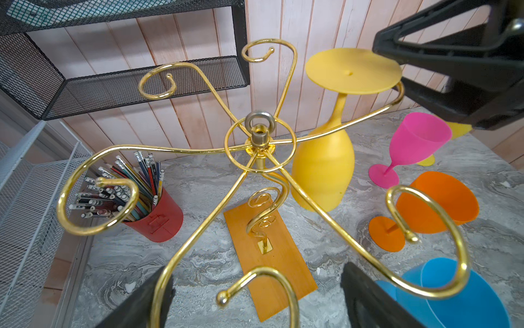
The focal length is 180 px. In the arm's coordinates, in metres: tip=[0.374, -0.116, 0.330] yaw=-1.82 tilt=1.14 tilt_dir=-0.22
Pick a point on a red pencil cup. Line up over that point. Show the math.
Red pencil cup: at (161, 224)
Where the gripper would land: (263, 312)
Gap right in the image ≈ -0.205 m
Gap up in the image ≈ 0.135 m
Image right, in the arm's axes = (cos(yaw), sin(yaw)) = (cos(-1.82), sin(-1.82)) = (-0.247, -0.969)
Image up, in the arm's axes = (-sin(yaw), cos(yaw)) = (0.969, -0.247)
Move = gap right · image right + gap up · image up = -0.205 · (-0.247, -0.969) + 0.135 · (0.969, -0.247) = (0.181, 0.165) m
Goal = tip + move = (0.374, -0.116) + (0.181, 0.165) = (0.555, 0.049) m
Length of the move = √(0.181² + 0.165²) = 0.245 m
Lined up already (within 0.02 m)? 0.245 ≥ 0.02, so no
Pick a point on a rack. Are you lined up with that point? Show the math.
Rack: at (53, 97)
Where the gripper would land: (263, 312)
Gap right in the image ≈ -0.337 m
Gap up in the image ≈ 0.262 m
Image right, in the arm's axes = (cos(yaw), sin(yaw)) = (cos(-1.82), sin(-1.82)) = (-0.247, -0.969)
Image up, in the arm's axes = (-sin(yaw), cos(yaw)) = (0.969, -0.247)
Move = gap right · image right + gap up · image up = -0.337 · (-0.247, -0.969) + 0.262 · (0.969, -0.247) = (0.337, 0.262) m
Goal = tip + move = (0.374, -0.116) + (0.337, 0.262) = (0.711, 0.146) m
Length of the move = √(0.337² + 0.262²) = 0.427 m
Lined up (within 0.02 m)? 0.427 ≥ 0.02, so no
